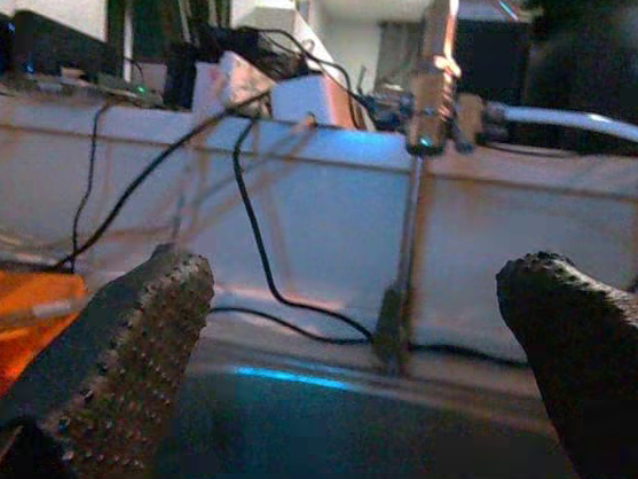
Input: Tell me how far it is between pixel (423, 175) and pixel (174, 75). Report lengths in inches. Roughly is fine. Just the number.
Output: 13
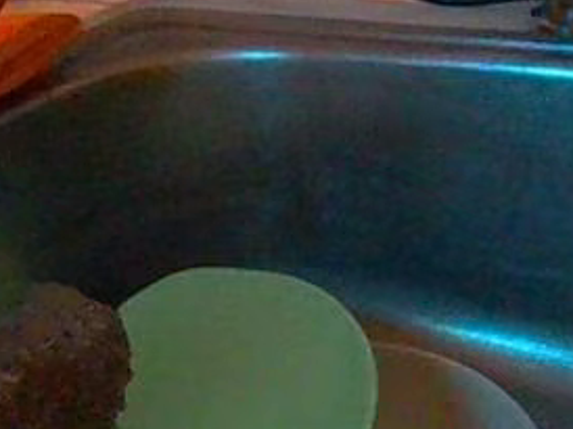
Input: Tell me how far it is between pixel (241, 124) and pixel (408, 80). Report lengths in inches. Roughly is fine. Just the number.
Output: 4
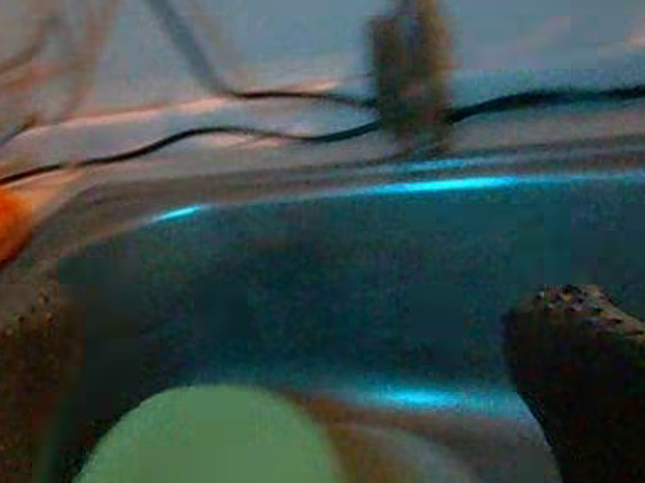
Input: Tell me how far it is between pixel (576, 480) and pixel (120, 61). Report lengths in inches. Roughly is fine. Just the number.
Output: 20
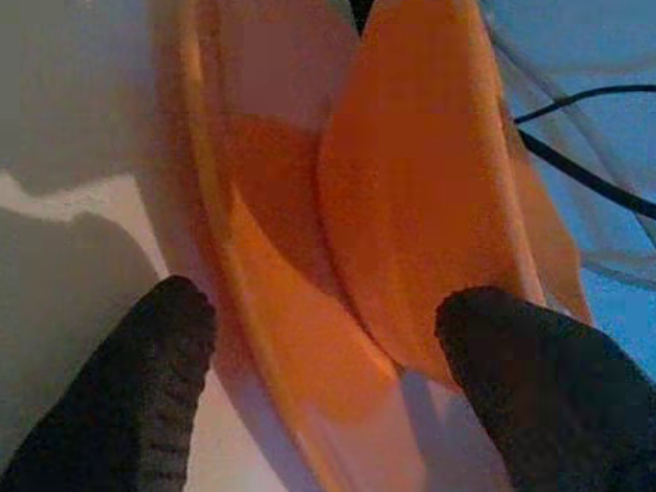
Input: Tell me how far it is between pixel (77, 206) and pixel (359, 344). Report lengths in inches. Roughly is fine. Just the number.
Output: 3
